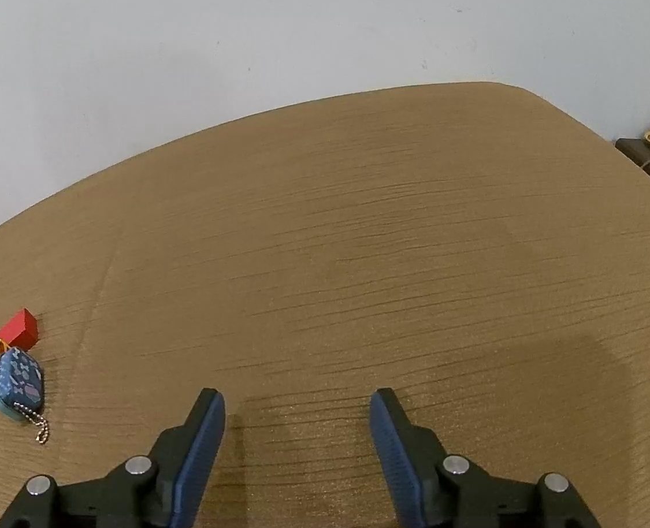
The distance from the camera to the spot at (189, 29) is 14.4 in.
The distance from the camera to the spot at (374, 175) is 10.4 in.
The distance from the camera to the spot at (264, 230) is 9.4 in.
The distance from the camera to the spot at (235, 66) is 16.2 in.
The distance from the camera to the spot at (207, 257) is 9.0 in.
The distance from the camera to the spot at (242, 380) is 6.3 in.
